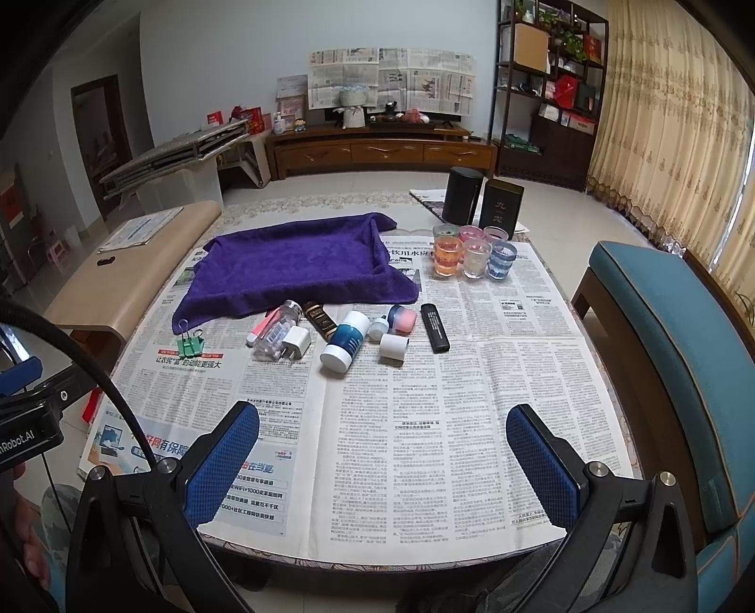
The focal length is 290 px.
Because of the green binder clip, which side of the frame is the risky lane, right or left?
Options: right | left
left
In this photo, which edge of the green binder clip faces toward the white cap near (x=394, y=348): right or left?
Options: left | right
right
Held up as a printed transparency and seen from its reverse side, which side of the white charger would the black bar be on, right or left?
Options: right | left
left
